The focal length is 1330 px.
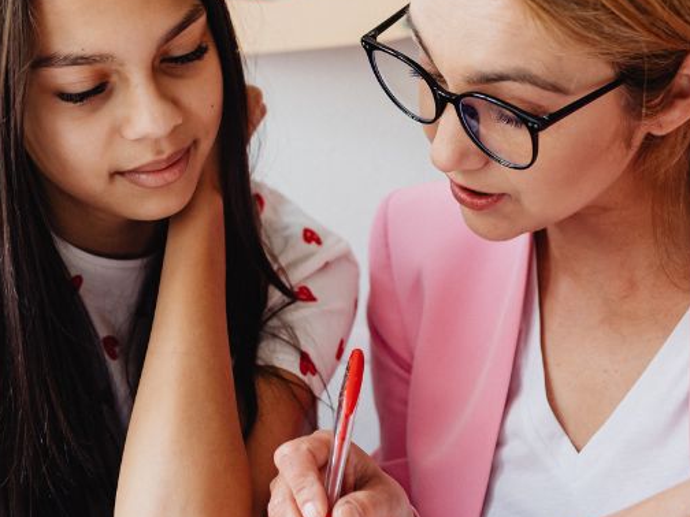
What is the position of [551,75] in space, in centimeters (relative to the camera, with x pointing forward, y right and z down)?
(101, 16, -14)

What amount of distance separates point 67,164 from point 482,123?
0.36 metres

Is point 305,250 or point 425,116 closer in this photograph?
point 425,116

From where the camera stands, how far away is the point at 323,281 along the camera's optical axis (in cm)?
131

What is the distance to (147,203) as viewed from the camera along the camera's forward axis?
114 centimetres

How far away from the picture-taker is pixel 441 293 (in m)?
1.26

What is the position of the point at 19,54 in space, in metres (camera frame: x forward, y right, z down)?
(1.07, -0.26, -0.17)

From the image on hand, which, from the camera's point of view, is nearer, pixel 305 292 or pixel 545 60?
pixel 545 60

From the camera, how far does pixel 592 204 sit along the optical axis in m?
1.19

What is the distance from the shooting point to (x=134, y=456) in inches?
43.6

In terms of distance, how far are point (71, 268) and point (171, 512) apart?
0.30 metres

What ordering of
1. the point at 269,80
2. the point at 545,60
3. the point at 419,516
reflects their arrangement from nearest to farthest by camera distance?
the point at 545,60, the point at 419,516, the point at 269,80

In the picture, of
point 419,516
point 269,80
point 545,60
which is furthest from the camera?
point 269,80

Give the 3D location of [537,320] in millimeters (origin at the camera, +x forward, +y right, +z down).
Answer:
(1218, 177, 57)

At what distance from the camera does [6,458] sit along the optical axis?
1163 millimetres

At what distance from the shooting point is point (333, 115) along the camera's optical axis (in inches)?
65.2

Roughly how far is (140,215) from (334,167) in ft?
1.79

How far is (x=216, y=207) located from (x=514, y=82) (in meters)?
0.35

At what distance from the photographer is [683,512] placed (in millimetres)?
922

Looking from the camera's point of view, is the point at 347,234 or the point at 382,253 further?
the point at 347,234

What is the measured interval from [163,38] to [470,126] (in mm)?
266

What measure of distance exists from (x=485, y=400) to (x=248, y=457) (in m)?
0.22

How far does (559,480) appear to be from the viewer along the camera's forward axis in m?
1.16
